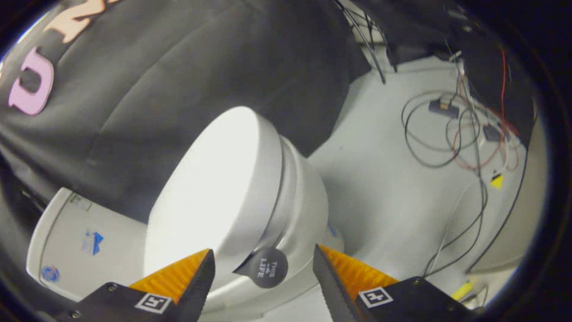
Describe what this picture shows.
A gripper with orange-padded fingers is in front of a white toilet with its lid down, with black fabric behind it and loose wires on a pale surface to the right.
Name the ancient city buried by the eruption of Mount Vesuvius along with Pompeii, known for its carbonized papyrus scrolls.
Herculaneum
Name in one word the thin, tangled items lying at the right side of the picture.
Wires
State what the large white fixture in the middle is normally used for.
It is used for disposing of human waste by flushing it away.
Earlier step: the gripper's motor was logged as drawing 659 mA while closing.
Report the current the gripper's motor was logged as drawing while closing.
The motor was logged as drawing 659 mA.
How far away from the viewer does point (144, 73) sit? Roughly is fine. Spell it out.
Forty-four centimetres.
